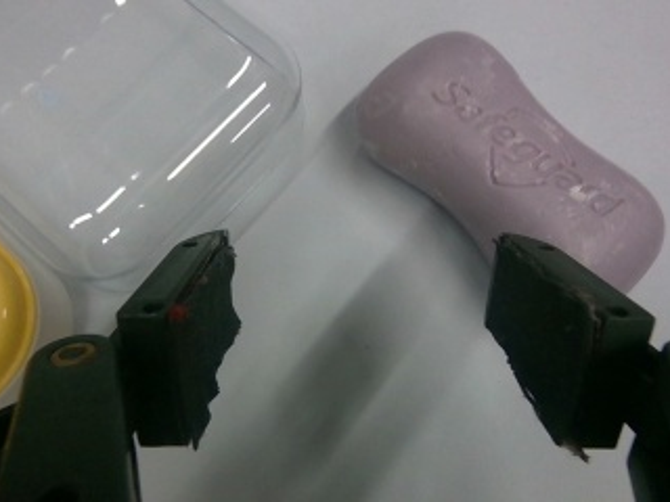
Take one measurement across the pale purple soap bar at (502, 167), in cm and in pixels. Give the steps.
True span ≈ 8.9 cm
Edges: (391, 65), (632, 286)
Span in the image = √((632 - 391)² + (286 - 65)²) = 327 px
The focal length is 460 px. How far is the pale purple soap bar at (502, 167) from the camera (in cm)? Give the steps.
Distance from the camera = focal length · true span / span in the image = 460 · 8.9 / 327 = 12.5 cm
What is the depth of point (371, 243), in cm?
14.7
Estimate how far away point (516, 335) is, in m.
0.086
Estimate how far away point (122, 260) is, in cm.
14.1
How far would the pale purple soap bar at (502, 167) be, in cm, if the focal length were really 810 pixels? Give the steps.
Distance from the camera = focal length · true span / span in the image = 810 · 8.9 / 327 = 22.0 cm
